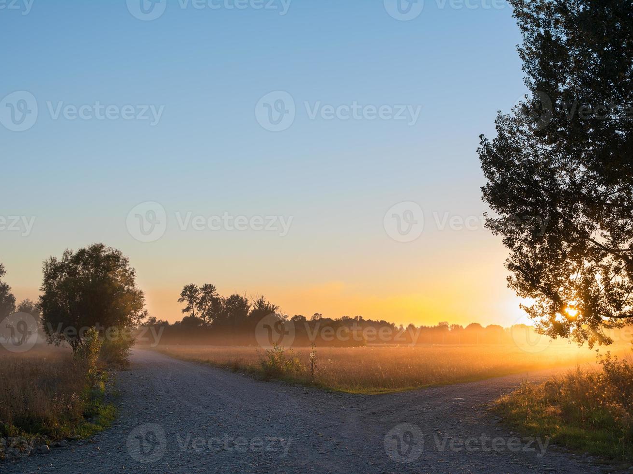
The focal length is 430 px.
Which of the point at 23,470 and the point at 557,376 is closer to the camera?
the point at 23,470

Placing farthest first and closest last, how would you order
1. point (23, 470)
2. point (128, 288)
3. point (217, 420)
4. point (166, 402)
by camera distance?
point (128, 288) > point (166, 402) > point (217, 420) > point (23, 470)

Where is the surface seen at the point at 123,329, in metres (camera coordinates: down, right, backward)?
(8.13, -17.05, -37.18)

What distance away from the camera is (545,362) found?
39.5 metres

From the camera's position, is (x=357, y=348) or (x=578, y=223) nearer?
(x=578, y=223)

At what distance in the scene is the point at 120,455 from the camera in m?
9.59

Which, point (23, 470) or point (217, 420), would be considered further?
point (217, 420)

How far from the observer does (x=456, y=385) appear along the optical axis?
70.8 feet

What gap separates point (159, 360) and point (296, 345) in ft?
122

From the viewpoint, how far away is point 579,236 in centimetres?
1415

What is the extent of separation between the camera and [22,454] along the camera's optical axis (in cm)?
955

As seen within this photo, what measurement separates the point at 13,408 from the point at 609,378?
18.5 meters

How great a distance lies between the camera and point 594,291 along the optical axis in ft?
47.5

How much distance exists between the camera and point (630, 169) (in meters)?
12.5

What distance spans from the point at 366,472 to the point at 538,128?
12.3 meters

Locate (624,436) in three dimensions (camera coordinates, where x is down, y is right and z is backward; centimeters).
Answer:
(437, 673, -946)

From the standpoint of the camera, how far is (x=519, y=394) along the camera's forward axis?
15.7 metres

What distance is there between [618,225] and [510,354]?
4425cm

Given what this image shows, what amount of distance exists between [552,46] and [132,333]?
4073 centimetres

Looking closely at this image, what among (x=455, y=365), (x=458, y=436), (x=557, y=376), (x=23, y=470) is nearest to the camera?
(x=23, y=470)

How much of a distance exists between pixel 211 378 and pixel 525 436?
18.4 m

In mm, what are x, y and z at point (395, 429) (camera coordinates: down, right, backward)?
(5440, 2217, -12037)

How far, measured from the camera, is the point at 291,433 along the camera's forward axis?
11.6 metres
